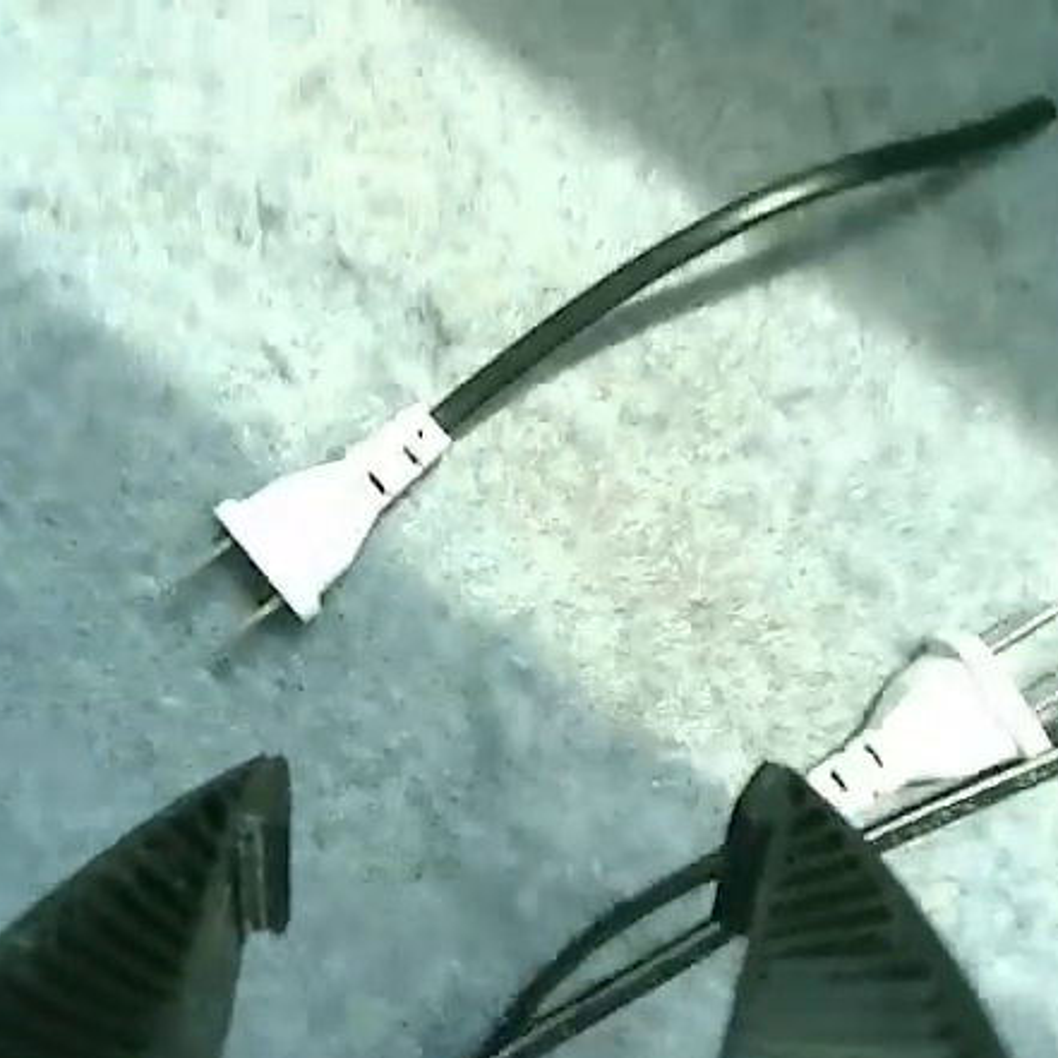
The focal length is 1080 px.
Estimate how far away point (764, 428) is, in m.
0.19
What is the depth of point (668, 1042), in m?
0.19
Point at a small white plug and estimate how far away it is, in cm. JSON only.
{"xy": [305, 526], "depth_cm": 17.8}
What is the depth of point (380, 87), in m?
0.18
